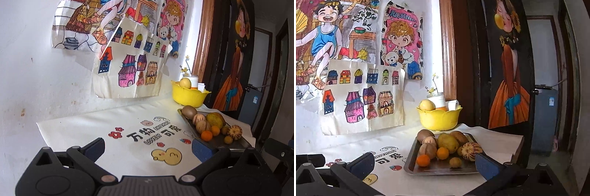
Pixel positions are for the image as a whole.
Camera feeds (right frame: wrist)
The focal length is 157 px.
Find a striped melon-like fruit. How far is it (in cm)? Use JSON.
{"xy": [471, 150], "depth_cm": 35.7}
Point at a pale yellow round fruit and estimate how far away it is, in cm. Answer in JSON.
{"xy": [427, 105], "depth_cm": 63.2}
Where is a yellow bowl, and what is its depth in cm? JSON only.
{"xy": [437, 119], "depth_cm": 63.8}
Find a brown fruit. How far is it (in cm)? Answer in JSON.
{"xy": [459, 137], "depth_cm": 45.4}
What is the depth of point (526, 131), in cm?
125.3
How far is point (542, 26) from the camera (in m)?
1.59
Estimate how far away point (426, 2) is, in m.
0.74
